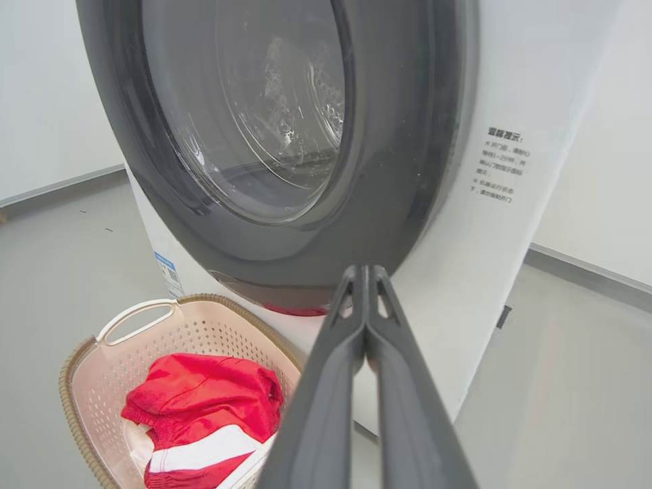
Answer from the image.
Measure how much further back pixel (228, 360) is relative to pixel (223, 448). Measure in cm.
My estimate is 9.3 cm.
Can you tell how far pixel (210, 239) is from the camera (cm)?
It's 43.8 cm away.
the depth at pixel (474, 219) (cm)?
Its depth is about 27.4 cm.
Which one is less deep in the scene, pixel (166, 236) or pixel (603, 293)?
Pixel (166, 236), by the look of it.
